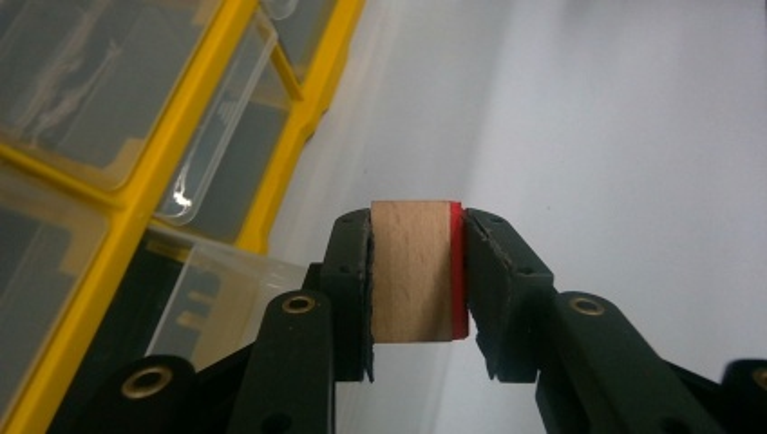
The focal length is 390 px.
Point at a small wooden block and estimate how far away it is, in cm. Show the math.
Position in the image: (413, 225)
Endpoints: (415, 201), (415, 340)
Apparent size = 340 - 201 = 139 px
True size ≈ 3.3 cm
Distance from the camera = focal length × true size / apparent size = 390 × 3.3 / 139 = 9.3 cm
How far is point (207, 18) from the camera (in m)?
0.178
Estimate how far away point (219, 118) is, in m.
0.187
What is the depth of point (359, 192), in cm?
27.9
